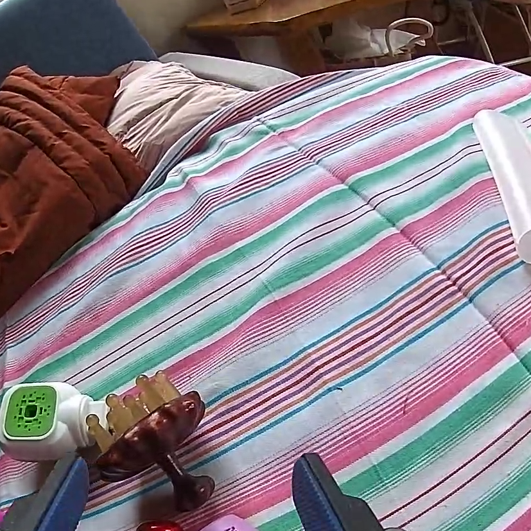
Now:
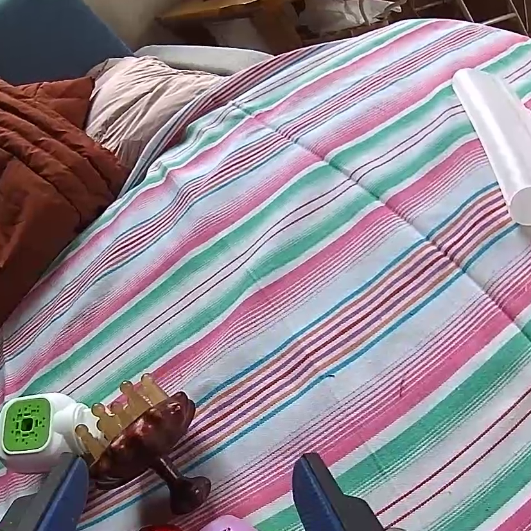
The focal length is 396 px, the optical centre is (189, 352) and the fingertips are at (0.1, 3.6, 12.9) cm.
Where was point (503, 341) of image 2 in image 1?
[503, 369]
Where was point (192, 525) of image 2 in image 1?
[194, 523]
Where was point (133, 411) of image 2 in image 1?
[146, 405]
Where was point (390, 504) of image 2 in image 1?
[389, 514]
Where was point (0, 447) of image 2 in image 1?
[0, 431]
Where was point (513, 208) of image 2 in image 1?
[521, 247]
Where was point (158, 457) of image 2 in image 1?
[166, 452]
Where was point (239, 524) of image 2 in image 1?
[242, 524]
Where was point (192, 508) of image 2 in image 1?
[195, 506]
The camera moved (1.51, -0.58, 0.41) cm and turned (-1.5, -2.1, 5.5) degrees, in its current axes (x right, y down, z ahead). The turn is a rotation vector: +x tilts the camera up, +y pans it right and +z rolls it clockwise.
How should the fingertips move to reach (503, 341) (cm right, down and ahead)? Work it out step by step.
Match in image 1: (503, 369)
Lens distortion: too large to triangulate
Estimated depth ≈ 14.2 cm
Right of the camera ≈ 14.8 cm
Down from the camera ≈ -0.5 cm
Offset = (right, down, depth) − fingertips = (14.8, -0.5, 14.2) − (0.1, 3.6, 12.9) = (14.7, -4.1, 1.3) cm
Between the fingers? no
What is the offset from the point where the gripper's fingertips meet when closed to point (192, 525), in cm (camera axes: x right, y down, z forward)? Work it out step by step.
Match in image 1: (194, 523)
Lens distortion: large, but it mostly cancels out here
Corrected for the turn = (194, 523) rotated by (1.5, 2.1, -5.5) degrees = (224, 509)
Parallax in x = 224 − 192 = 32 px
Pixels from centre = 224 − 189 = 35 px
Depth = (focal length × move right − pixels from centre × move ahead) ÷ parallax = (396 × 1.51 − 35 × 0.41) ÷ 32 = (597.96 − 14.35) ÷ 32 = 583.61 ÷ 32 = 18.2 cm
Right of the camera ≈ 0.2 cm
Down from the camera ≈ 8.5 cm
Offset = (right, down, depth) − fingertips = (0.2, 8.5, 18.2) − (0.1, 3.6, 12.9) = (0.1, 4.9, 5.3) cm
Between the fingers? no
